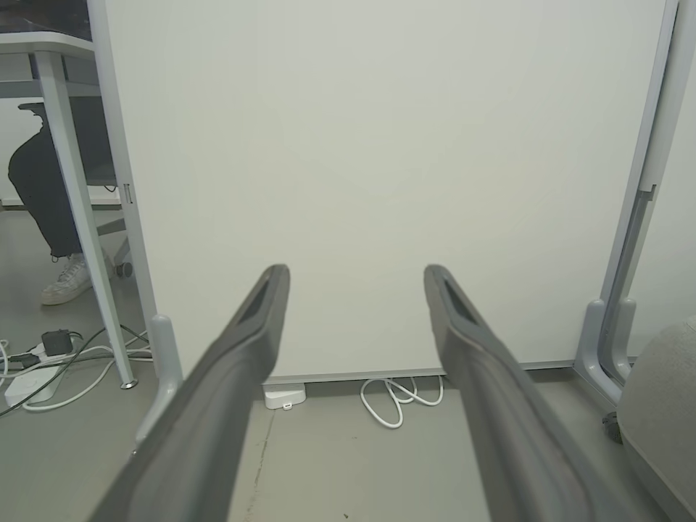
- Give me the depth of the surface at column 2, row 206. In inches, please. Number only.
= 116.4
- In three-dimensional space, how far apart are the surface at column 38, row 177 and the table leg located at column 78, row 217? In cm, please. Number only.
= 58.6
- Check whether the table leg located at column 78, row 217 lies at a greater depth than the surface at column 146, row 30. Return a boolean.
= true
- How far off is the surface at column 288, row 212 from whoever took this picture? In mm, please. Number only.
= 678
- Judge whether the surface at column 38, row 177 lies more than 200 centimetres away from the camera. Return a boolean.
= false
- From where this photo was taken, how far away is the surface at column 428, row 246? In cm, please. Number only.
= 71.1
